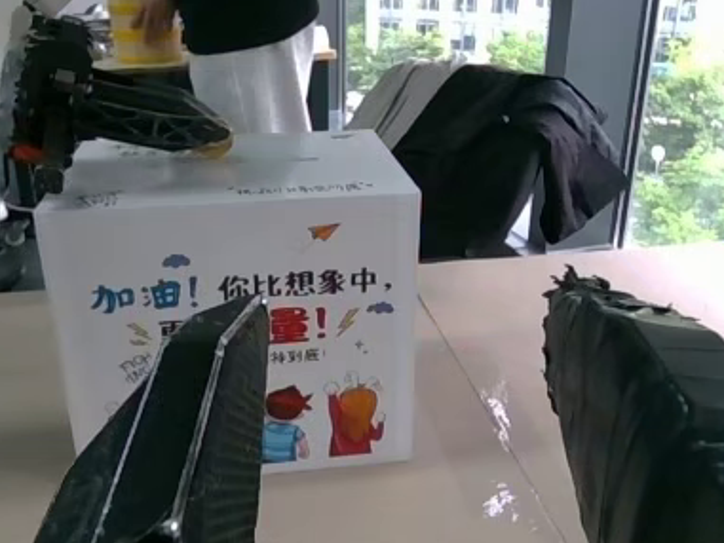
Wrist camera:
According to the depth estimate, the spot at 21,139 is 31 cm from the camera.
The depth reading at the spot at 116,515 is 6 cm.
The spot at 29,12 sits 30 cm from the camera.
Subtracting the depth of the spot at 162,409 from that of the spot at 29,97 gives 24 cm.
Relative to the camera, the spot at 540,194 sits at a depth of 96 cm.
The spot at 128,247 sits 31 cm from the camera.
